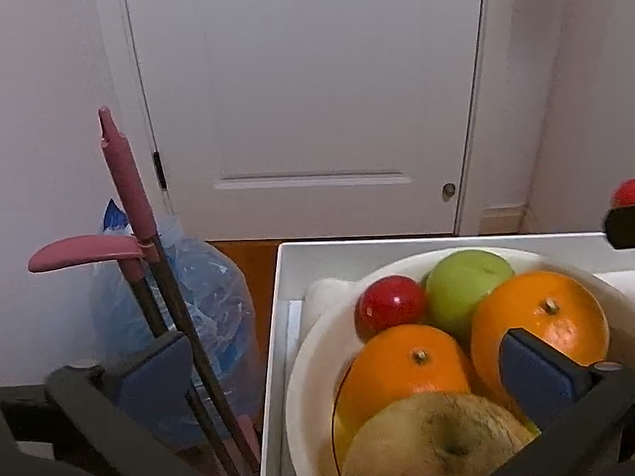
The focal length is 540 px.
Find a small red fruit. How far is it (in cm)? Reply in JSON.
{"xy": [395, 300], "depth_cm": 26.0}
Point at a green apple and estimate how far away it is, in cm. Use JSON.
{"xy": [463, 277], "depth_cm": 26.1}
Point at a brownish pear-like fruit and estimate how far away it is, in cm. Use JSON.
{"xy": [447, 440], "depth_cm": 16.5}
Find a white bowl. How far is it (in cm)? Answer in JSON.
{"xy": [330, 345], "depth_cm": 25.7}
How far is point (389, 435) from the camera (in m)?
0.170
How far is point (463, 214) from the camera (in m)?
1.426
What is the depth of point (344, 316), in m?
0.267
